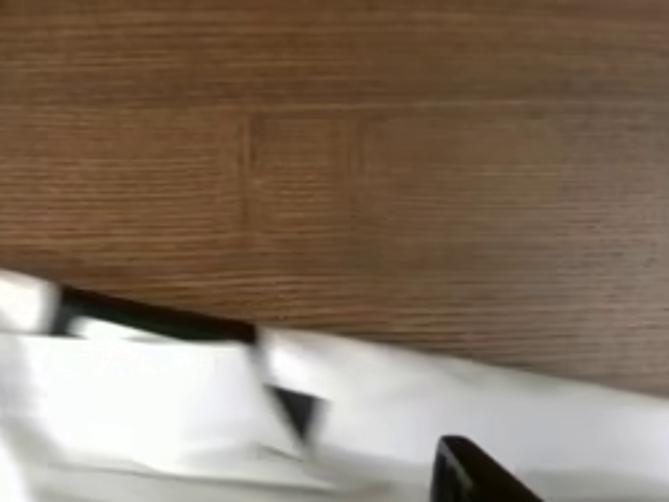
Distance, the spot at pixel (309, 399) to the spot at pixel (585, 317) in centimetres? 10.1
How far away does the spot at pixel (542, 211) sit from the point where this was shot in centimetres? 30.3
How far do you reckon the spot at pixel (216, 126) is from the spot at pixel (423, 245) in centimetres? 7.8
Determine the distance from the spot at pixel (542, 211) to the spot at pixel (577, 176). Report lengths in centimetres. 1.9
